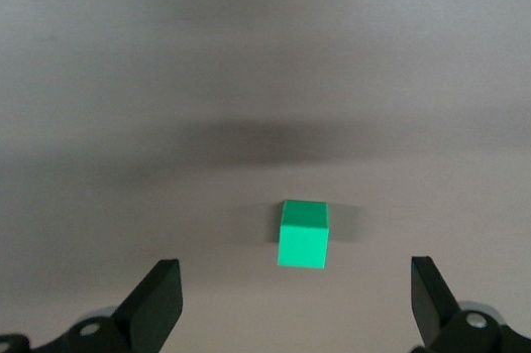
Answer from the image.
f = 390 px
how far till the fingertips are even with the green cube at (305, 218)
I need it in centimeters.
Roughly 12.9 cm.

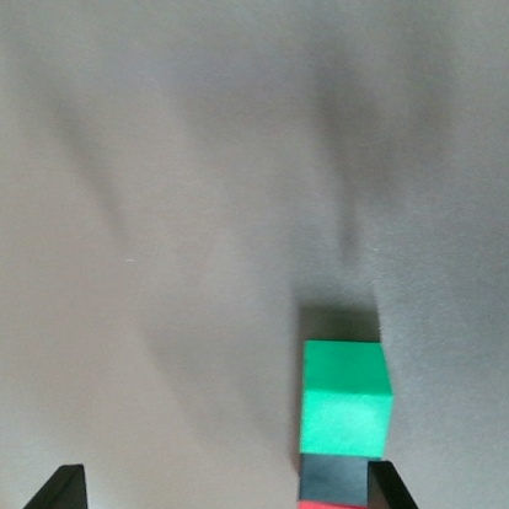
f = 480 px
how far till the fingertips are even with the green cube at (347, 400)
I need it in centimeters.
Roughly 2.1 cm.

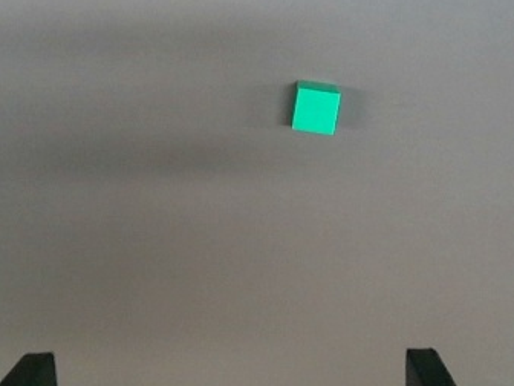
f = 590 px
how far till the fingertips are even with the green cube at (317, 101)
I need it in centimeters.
Roughly 33.4 cm.

